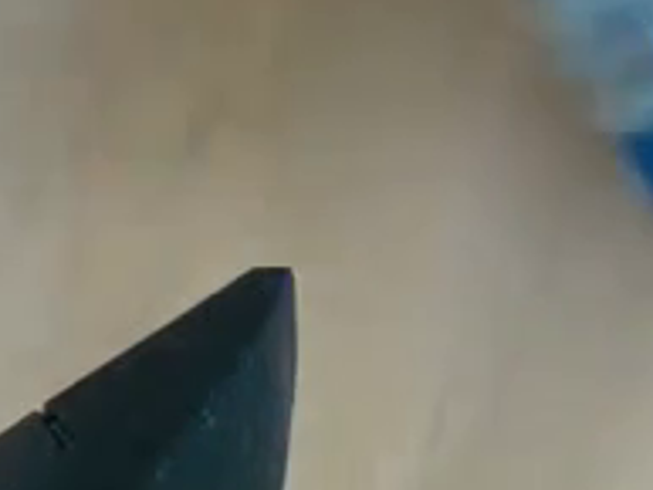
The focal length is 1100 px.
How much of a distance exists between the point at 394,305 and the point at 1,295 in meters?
0.052

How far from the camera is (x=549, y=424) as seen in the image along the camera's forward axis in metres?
0.163

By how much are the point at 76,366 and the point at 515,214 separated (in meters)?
0.063

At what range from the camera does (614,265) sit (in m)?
0.154

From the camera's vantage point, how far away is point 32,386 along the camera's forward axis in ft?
0.512

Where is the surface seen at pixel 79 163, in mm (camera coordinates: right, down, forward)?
(-31, -11, 145)

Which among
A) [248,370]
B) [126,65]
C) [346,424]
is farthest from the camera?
[346,424]

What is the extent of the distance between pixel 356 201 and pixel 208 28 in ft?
0.099

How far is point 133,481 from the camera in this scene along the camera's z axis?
6.9 centimetres

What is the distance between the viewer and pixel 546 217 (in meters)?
0.151

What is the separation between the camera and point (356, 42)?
0.141 meters

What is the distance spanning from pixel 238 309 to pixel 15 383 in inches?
2.68

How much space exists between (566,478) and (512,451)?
1.0 cm

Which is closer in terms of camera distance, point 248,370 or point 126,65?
point 248,370

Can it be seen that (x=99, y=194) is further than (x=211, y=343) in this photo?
Yes

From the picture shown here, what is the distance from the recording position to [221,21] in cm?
13.9

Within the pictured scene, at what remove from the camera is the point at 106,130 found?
14.3cm

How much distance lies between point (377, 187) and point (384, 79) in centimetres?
1.5

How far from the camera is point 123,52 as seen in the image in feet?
0.459

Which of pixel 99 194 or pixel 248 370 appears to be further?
pixel 99 194

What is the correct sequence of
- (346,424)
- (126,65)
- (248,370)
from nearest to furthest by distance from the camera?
(248,370)
(126,65)
(346,424)

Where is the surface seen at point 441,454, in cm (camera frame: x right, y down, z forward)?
(1.7, 3.0, 16.4)

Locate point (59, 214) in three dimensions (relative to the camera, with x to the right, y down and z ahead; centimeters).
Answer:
(-3.4, -0.4, 14.7)
